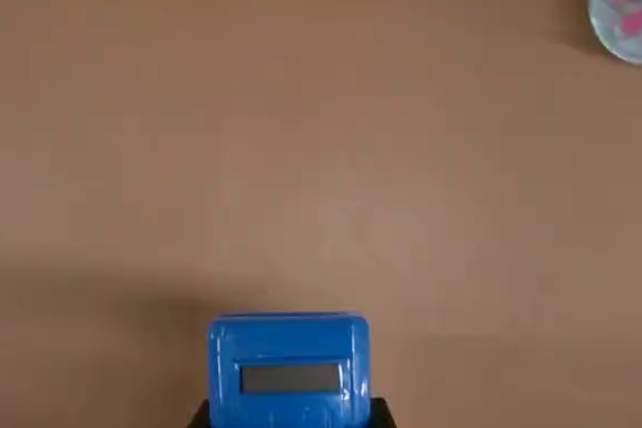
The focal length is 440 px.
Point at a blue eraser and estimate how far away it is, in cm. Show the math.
Location: (289, 378)
Endpoints: (210, 422), (369, 420)
Size in the image = sqrt((369 - 210)^2 + (422 - 420)^2) = 159 px
True size ≈ 4.8 cm
Depth = focal length * true size / size in the image = 440 * 4.8 / 159 = 13.3 cm
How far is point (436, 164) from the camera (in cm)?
31.8
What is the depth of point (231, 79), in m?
0.304
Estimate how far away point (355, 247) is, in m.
0.311
